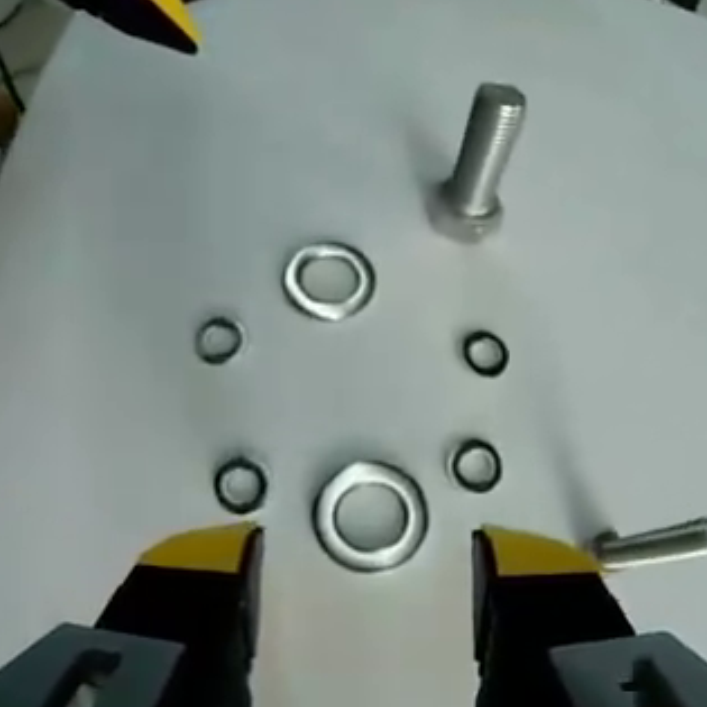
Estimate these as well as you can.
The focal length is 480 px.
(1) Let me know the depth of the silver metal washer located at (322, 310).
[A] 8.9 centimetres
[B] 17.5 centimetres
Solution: [B] 17.5 centimetres
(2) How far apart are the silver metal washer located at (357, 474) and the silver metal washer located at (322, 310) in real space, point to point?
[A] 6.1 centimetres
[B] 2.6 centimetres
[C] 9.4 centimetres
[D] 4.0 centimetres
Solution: [A] 6.1 centimetres
